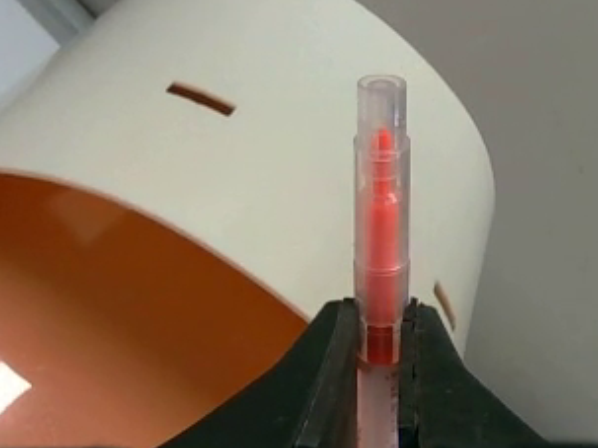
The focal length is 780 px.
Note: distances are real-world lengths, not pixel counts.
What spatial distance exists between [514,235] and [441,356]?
1.558ft

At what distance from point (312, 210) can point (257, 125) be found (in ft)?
0.12

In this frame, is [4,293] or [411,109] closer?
[4,293]

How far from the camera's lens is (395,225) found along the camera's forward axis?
139 mm

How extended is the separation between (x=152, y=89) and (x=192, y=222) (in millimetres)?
59

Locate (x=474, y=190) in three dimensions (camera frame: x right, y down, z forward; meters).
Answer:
(0.079, -0.015, 0.339)

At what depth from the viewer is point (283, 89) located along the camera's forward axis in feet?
0.91

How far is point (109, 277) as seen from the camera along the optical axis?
0.904 feet

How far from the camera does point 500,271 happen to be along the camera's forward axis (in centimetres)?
58.7

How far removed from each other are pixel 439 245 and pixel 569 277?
30.9 centimetres

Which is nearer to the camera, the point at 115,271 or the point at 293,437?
the point at 293,437

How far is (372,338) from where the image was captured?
0.493 feet

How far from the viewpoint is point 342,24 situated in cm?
31.7

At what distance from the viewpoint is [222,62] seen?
278 millimetres

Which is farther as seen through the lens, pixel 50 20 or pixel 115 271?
pixel 50 20

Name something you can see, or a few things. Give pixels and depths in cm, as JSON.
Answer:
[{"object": "open orange drawer", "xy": [8, 324], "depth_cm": 25.2}, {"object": "orange-red pen", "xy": [383, 225], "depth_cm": 13.9}]

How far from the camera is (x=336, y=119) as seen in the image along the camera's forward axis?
11.09 inches

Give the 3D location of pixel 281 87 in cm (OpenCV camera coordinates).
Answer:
(-0.6, -4.8, 27.7)
